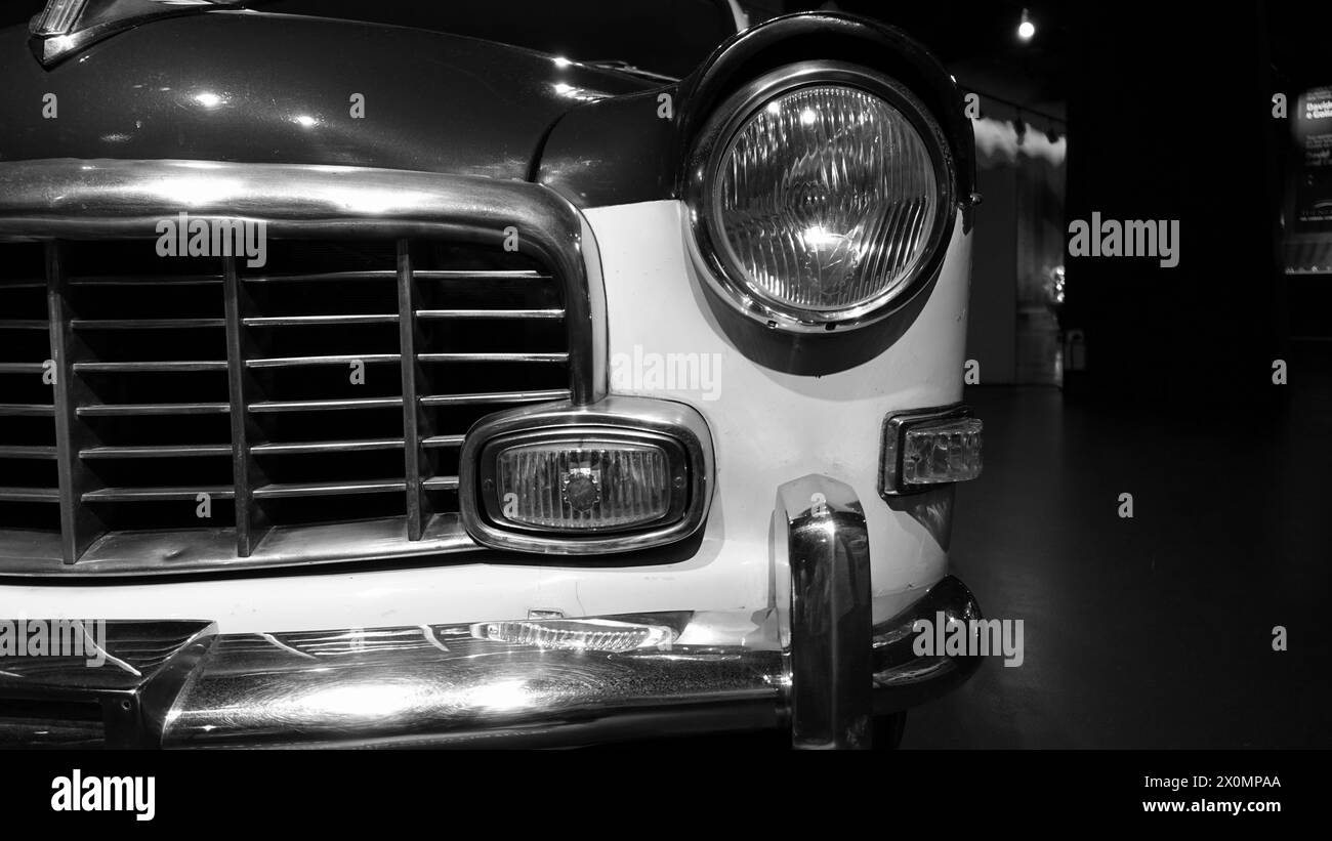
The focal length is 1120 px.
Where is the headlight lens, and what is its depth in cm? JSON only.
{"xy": [826, 201], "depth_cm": 78.1}
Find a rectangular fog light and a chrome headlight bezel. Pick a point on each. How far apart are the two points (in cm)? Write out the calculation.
Rectangular fog light: at (586, 485), depth ≈ 81.4 cm
Chrome headlight bezel: at (717, 235), depth ≈ 79.1 cm
Gap across the image ≈ 20.1 cm
Depth gap = 81.4 − 79.1 = 2.3 cm
Distance = √(gap across the image² + depth gap²) = √(20.1² + 2.3²) = 20.2 cm
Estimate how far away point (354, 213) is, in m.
0.77
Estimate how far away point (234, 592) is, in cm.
81.7
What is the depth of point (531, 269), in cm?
81.8
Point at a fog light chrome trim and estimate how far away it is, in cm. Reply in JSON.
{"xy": [589, 426], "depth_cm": 80.8}
